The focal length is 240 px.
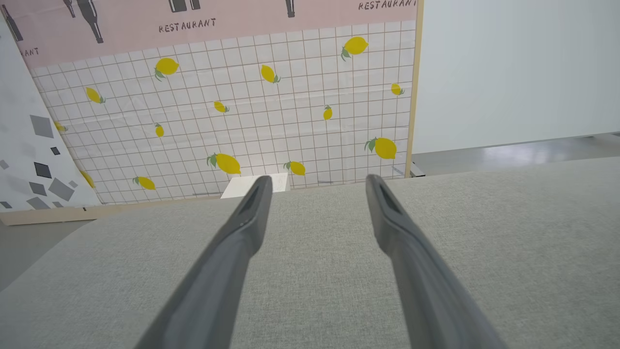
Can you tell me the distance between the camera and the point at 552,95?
1001mm

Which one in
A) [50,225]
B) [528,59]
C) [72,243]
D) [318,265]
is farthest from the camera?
[50,225]

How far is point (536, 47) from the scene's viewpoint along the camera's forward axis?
91.6 centimetres

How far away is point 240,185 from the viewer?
2.892 feet

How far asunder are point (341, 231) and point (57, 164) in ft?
3.918

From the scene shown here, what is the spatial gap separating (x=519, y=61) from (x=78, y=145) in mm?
1775

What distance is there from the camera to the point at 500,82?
97.9cm

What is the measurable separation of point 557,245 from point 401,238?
26.5 centimetres

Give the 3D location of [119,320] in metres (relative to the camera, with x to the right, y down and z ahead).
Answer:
(-0.176, 0.146, 0.215)

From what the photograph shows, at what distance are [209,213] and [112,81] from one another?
722 millimetres

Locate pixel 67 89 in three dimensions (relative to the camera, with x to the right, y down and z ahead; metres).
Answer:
(-0.806, -0.258, 0.772)

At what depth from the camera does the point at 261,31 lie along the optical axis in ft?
2.345

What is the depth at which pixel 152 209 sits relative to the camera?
402 mm

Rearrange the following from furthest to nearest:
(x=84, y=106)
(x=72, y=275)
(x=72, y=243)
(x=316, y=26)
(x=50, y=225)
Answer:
(x=50, y=225), (x=84, y=106), (x=316, y=26), (x=72, y=243), (x=72, y=275)

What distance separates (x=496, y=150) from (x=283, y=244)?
4.189ft

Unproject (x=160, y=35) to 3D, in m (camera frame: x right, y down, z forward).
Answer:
(-0.441, -0.396, 0.709)

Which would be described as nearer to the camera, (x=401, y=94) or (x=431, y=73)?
(x=401, y=94)

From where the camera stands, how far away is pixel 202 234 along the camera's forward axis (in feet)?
1.047

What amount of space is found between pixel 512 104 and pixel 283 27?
104.1 cm

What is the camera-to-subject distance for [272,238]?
0.292m

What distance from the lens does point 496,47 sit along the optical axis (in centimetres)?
91.7

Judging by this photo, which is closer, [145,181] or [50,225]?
[145,181]
